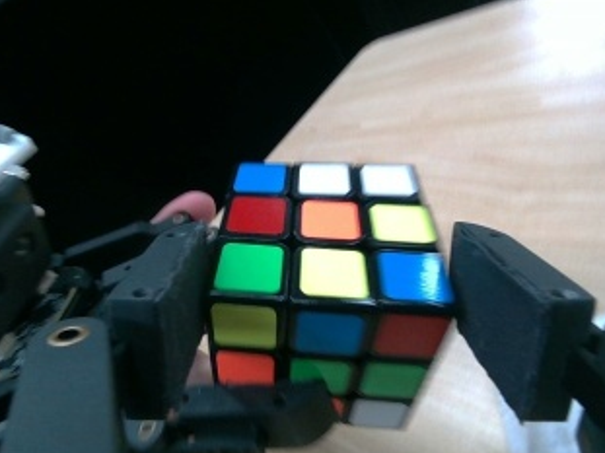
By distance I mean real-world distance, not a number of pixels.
As the crow flies, the point at [314, 294] to the point at [526, 259] is 40mm.
Relative to the camera, the point at [368, 28] sits at a depth of 1378mm.
In camera coordinates, the point at [314, 294] has a depth of 84mm.
The point at [61, 193] sits 848mm from the camera.
Between the point at [477, 14] and the point at [345, 418], the one closer to the camera is the point at [345, 418].
